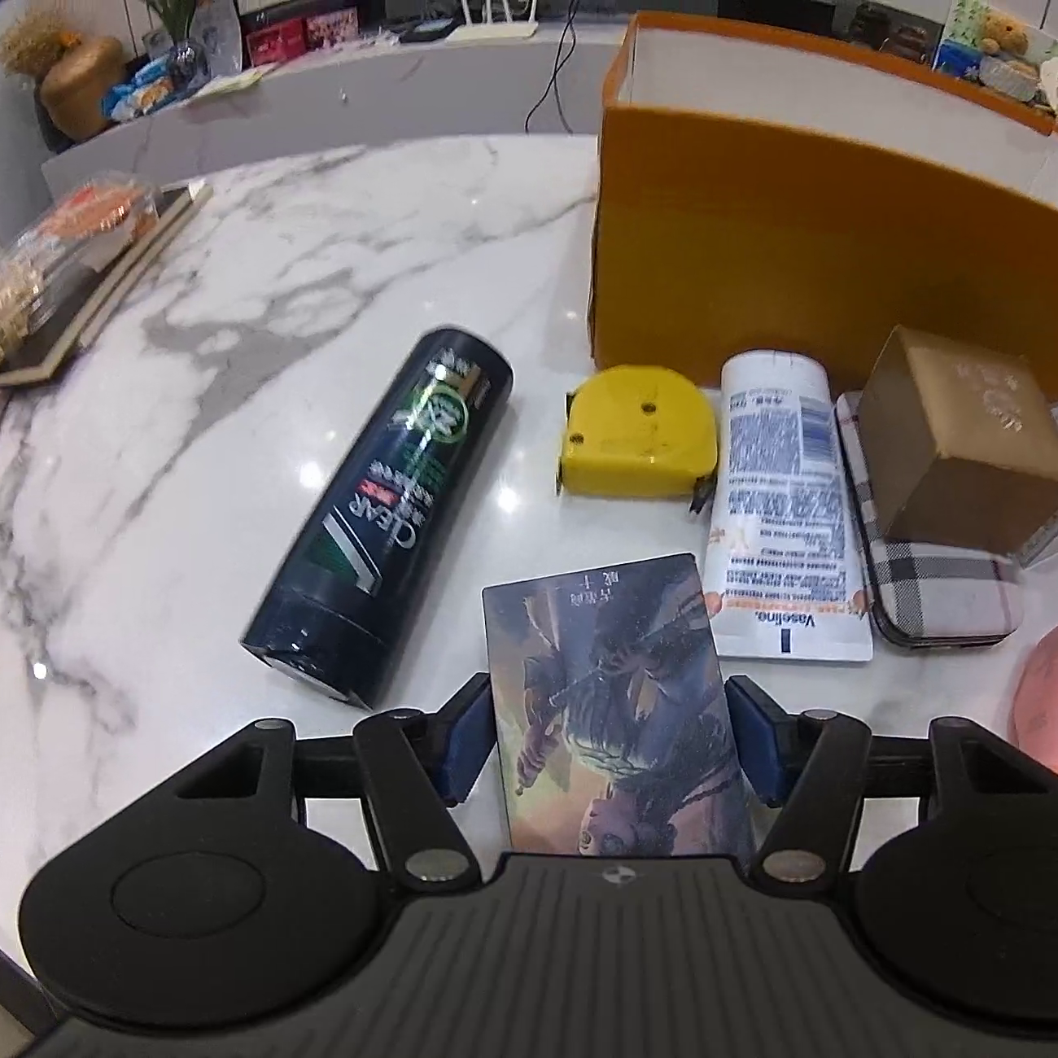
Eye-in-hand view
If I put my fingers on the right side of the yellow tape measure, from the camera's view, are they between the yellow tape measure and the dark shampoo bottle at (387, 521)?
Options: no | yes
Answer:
no
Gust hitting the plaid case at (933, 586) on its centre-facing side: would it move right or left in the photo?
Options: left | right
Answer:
right
